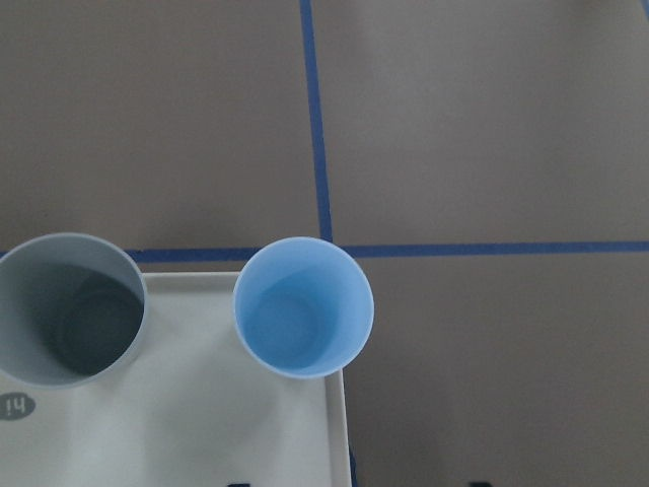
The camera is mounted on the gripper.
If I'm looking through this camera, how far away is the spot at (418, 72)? 424 millimetres
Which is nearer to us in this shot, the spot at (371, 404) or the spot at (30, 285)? the spot at (30, 285)
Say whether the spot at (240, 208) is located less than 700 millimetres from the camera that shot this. yes
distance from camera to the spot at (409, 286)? 358 millimetres
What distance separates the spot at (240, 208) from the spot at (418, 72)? 208 millimetres
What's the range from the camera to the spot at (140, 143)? 349 millimetres
